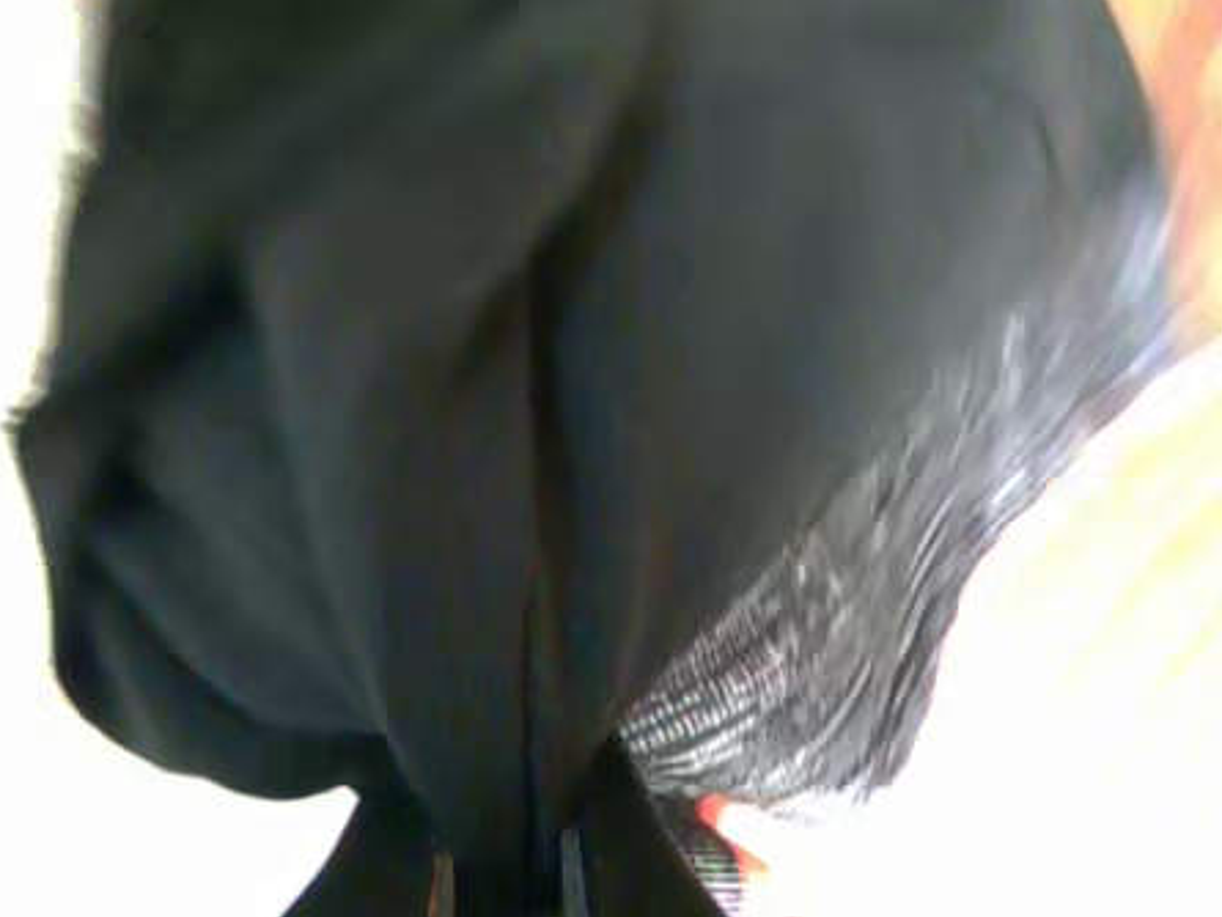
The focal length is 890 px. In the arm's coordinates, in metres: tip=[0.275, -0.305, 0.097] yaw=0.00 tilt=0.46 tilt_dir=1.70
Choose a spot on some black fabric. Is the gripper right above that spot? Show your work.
Black fabric: at (558, 223)
Going straight down, the gripper lands at: (542, 614)
Error right in the image ≈ 0.003 m
Error up in the image ≈ 0.087 m
Image right, in the arm's axes = (cos(yaw), sin(yaw)) = (cos(0.00), sin(0.00)) = (1.000, 0.000)
Image up, in the arm's axes = (-sin(yaw), cos(yaw)) = (0.000, 1.000)
Move = error right × image right + error up × image up = 0.003 × (1.000, 0.000) + 0.087 × (0.000, 1.000) = (0.003, 0.087) m
Target = tip + move = (0.275, -0.305) + (0.003, 0.087) = (0.278, -0.218) m
Length of the move = √(0.003² + 0.087²) = 0.087 m
Lined up (within 0.02 m)? 0.087 ≥ 0.02, so no
